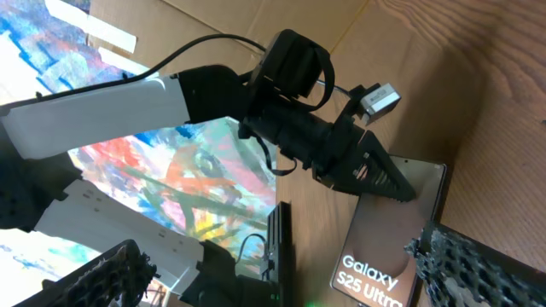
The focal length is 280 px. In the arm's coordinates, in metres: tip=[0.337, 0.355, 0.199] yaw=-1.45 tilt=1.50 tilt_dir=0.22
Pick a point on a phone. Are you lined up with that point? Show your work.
Phone: at (374, 276)
Where the gripper would land if lowered straight down: below the picture
Error right in the picture ≈ -0.101 m
Error up in the picture ≈ 0.119 m
Picture right, in the arm's axes = (cos(yaw), sin(yaw)) = (cos(-1.45), sin(-1.45)) = (0.121, -0.993)
Picture up, in the arm's axes = (-sin(yaw), cos(yaw)) = (0.993, 0.121)
Move = error right × picture right + error up × picture up = -0.101 × (0.121, -0.993) + 0.119 × (0.993, 0.121) = (0.106, 0.115) m
Target = tip + move = (0.337, 0.355) + (0.106, 0.115) = (0.443, 0.470) m
Length of the move = √(0.106² + 0.115²) = 0.156 m
Lined up (within 0.02 m)? 0.156 ≥ 0.02, so no
